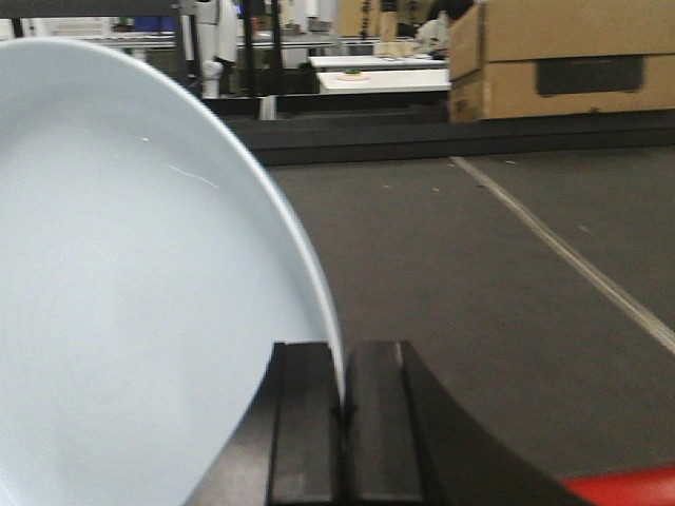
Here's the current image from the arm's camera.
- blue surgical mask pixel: Blue surgical mask not visible.
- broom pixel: Broom not visible.
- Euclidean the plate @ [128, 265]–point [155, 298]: 14 mm.
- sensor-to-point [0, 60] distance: 145 mm.
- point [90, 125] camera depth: 156 mm.
